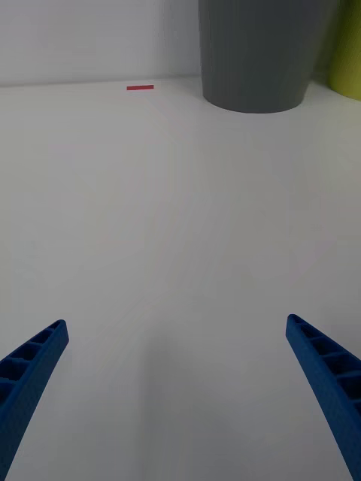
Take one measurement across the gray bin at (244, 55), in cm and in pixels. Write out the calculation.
Actual size ≈ 15.2 cm
Edges: (201, 56), (317, 56)
Size in pixels = 317 − 201 = 116 px
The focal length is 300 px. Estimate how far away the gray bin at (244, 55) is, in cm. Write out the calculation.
Distance = focal length × actual size ÷ size in pixels = 300 × 15.2 ÷ 116 = 39.3 cm
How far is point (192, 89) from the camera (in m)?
0.482
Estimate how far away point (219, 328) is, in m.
0.187
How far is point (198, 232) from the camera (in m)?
0.247
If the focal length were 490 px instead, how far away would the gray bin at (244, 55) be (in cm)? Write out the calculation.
Distance = focal length × actual size ÷ size in pixels = 490 × 15.2 ÷ 116 = 64.2 cm
